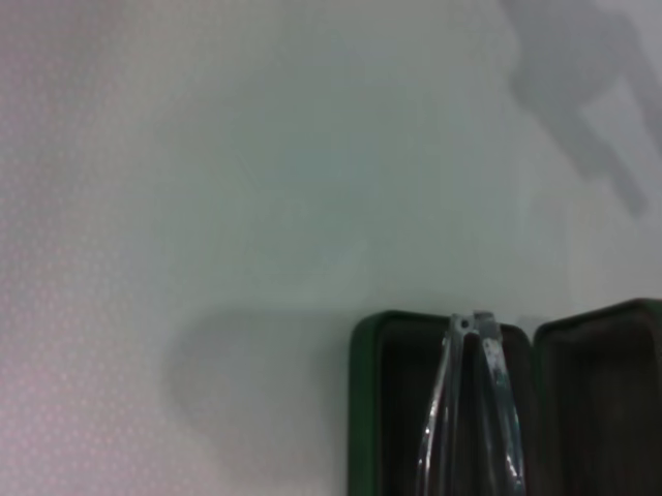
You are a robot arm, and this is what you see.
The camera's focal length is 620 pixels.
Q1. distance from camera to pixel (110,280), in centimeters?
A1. Around 17.1 cm.

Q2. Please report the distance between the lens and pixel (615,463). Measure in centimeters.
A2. Depth: 18.4 cm.

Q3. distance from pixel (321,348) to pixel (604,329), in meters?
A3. It comes to 0.084 m.

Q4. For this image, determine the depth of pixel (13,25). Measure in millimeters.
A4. Depth: 174 mm.

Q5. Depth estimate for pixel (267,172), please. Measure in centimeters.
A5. Its depth is about 20.2 cm.

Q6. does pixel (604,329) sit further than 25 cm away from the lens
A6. No

